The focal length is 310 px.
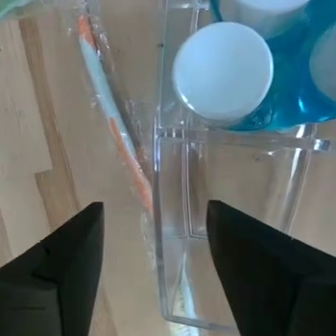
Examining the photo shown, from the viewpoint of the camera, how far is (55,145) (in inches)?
7.13

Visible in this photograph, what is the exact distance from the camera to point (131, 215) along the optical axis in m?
0.18

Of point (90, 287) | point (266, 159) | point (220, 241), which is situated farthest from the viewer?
point (266, 159)

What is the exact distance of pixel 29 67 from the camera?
0.18m

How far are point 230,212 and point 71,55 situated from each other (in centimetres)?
13.3

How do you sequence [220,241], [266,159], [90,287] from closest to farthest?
[90,287]
[220,241]
[266,159]

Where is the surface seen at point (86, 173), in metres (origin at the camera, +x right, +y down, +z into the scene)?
(-0.048, 0.003, 0.180)

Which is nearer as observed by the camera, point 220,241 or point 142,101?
point 220,241

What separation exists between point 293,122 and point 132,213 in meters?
0.11

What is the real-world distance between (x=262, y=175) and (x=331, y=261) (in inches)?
3.89

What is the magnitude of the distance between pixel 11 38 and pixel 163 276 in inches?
6.60

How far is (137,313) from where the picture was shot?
0.18 meters

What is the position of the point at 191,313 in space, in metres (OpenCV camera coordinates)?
(0.013, 0.082, 0.179)

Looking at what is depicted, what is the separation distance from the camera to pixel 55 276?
5.9 cm

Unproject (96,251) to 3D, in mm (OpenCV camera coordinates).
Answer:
(-21, 24, 89)

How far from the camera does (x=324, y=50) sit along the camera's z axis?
0.241 ft

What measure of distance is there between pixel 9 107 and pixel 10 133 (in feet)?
0.05

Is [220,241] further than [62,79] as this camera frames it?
No

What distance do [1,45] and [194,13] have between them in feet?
0.38

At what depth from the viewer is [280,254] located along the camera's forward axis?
7.3 centimetres

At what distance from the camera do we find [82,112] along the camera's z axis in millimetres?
177

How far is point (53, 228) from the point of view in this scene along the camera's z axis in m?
0.19

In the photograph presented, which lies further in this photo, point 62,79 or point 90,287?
point 62,79
